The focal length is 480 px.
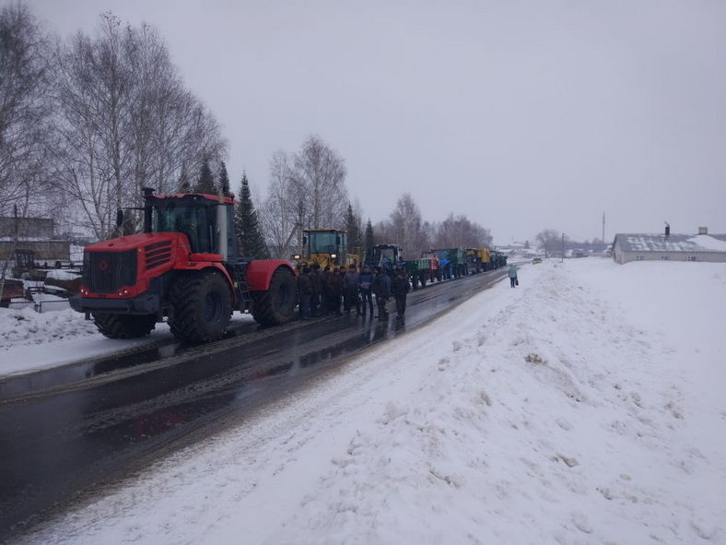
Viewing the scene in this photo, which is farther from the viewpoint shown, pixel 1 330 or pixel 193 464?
pixel 1 330

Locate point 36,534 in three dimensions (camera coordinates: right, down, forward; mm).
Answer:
(-2462, 1972, 3625)

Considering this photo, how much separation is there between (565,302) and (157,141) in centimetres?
1522

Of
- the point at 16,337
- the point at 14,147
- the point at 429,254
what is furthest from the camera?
the point at 429,254

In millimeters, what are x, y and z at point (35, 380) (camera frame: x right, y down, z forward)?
(-5448, 1793, 8000)

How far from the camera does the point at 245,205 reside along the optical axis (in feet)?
124

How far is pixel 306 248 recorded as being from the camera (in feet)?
76.5

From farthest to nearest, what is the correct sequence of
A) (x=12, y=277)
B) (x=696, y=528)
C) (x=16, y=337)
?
(x=12, y=277)
(x=16, y=337)
(x=696, y=528)

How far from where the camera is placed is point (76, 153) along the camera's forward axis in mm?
15875

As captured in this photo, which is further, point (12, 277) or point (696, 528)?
point (12, 277)

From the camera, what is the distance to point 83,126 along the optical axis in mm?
16000

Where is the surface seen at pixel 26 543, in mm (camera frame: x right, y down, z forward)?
(-2459, 1978, 3512)

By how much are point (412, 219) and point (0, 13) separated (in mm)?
57499

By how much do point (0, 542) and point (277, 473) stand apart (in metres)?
2.09

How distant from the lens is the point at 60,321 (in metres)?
12.2

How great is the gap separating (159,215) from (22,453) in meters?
7.54

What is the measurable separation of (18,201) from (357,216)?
47.9 meters

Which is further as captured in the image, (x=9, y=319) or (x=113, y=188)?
(x=113, y=188)

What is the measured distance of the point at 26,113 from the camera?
1378 centimetres

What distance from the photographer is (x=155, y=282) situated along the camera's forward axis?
10.4 metres

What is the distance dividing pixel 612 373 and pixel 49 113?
1666cm

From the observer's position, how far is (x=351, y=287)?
16.4m

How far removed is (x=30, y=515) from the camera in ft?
12.7
